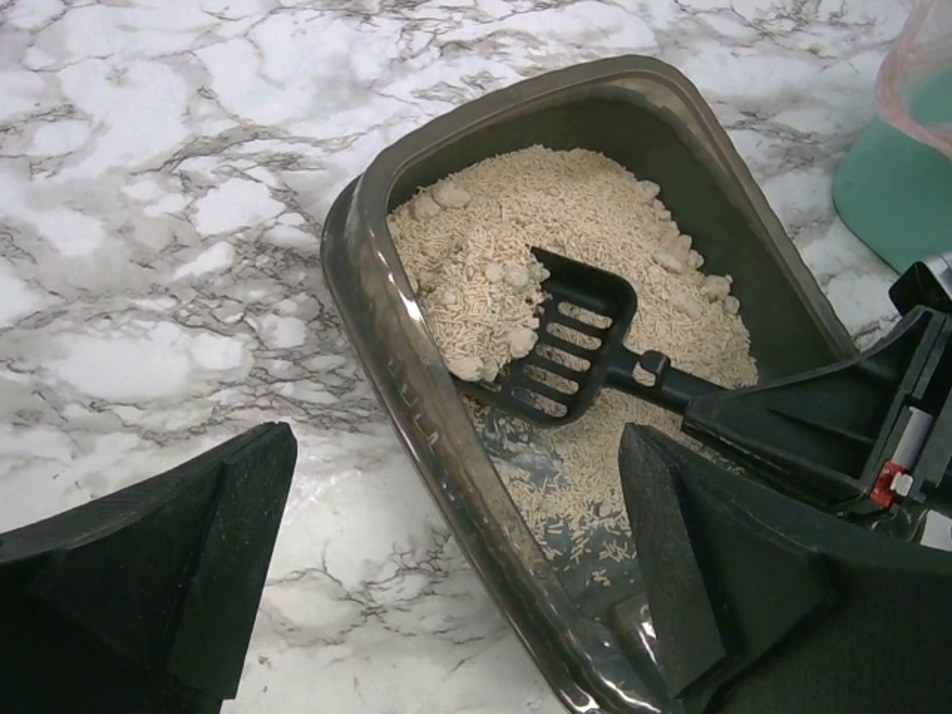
How much more forward travel do the fingers need to be level with the handle at (676, 387) (cm)? Tell me briefly.
The handle at (676, 387): 10.5 centimeters.
Quick one: fingertip distance to the grey-brown plastic litter box at (632, 110) (cm)? Tell me briefly.
Approximately 29.7 centimeters.
Does the handle at (676, 387) lie on the left-hand or right-hand side of the gripper? Answer in a sentence.
That's right.
How far in front of the end effector tip, along its axis, is the black slotted plastic scoop at (540, 390) (cm)? Tell me briefly.
About 12.4 centimeters.
Lateral shift needed to align the end effector with the black slotted plastic scoop at (540, 390) (cm)? Tell me briefly.
About 4.1 centimeters right.
